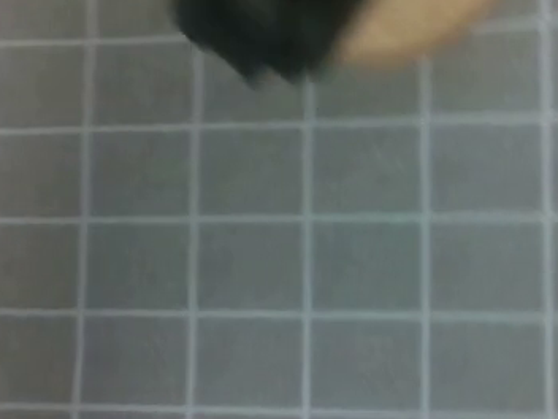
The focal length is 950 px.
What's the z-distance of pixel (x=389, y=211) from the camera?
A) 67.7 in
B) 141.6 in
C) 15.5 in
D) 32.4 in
C
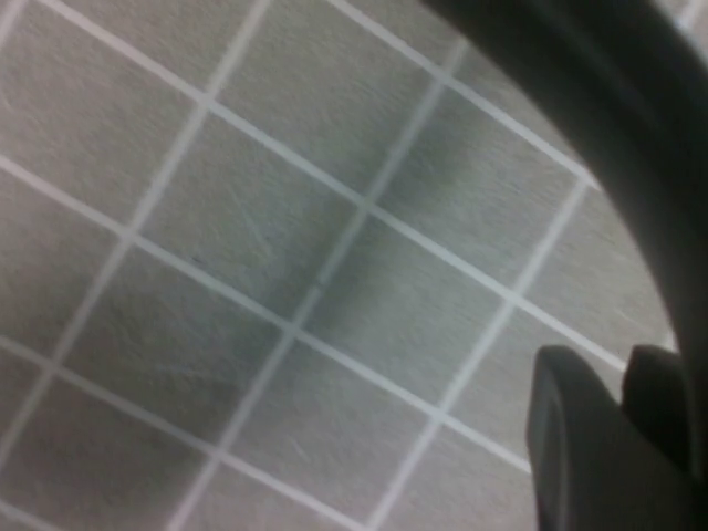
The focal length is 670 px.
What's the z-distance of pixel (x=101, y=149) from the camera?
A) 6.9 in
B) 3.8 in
A
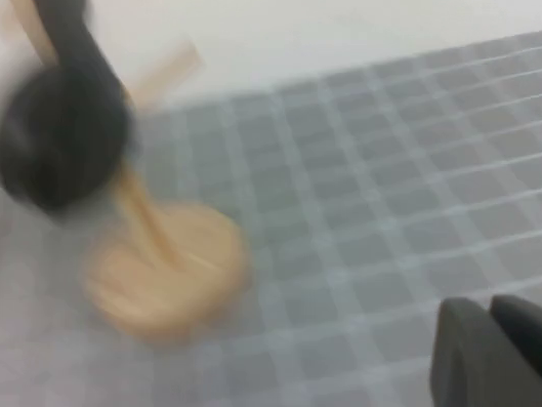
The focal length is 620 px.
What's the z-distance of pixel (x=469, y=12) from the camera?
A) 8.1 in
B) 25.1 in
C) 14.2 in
B
